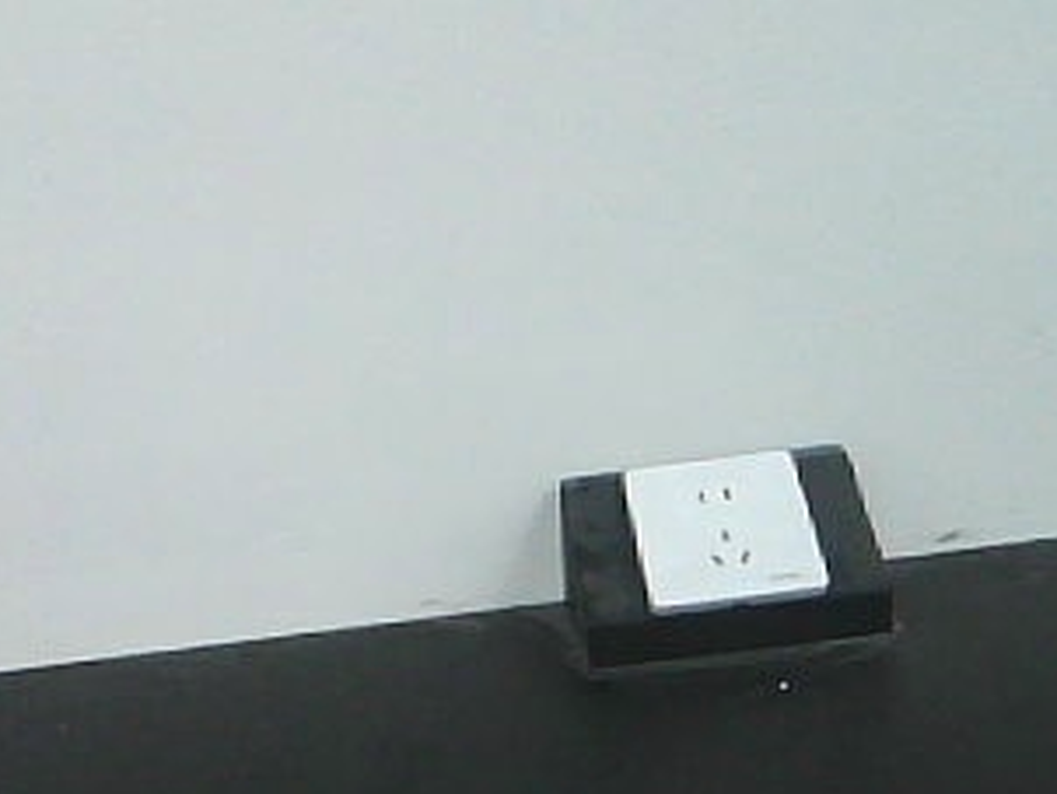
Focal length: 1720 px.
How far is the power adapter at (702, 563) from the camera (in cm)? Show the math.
Real span ≈ 14.8 cm
Edges: (568, 582), (874, 541)
Span in the image = √((874 - 568)² + (582 - 541)²) = 309 px
Distance from the camera = focal length × real span / span in the image = 1720 × 14.8 / 309 = 82.4 cm
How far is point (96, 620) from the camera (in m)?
0.910
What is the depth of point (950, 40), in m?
0.804
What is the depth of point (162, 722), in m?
0.837
